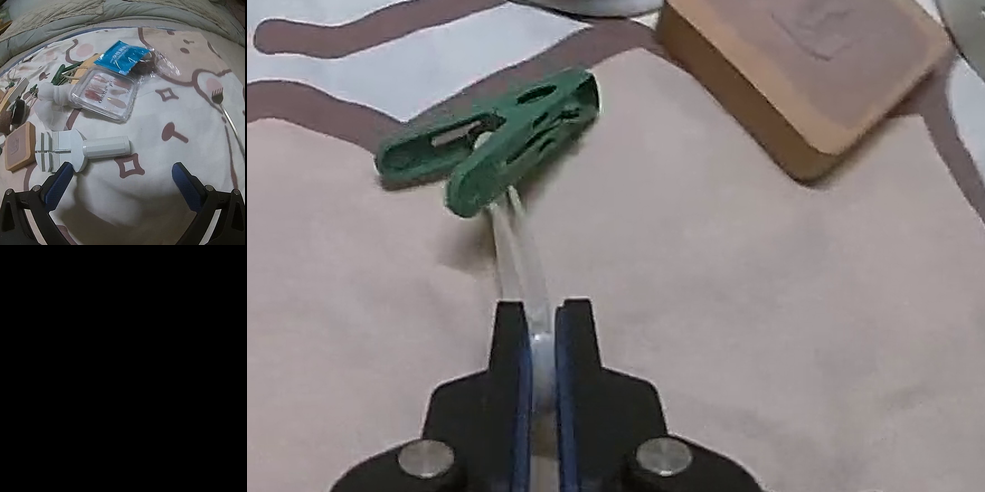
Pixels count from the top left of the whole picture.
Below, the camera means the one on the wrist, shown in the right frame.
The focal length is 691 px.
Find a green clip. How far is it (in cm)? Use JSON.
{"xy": [503, 135], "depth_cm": 14.5}
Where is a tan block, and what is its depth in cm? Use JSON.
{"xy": [807, 44], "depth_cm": 16.8}
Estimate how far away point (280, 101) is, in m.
0.159
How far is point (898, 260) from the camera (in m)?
0.151
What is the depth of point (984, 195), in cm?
16.4
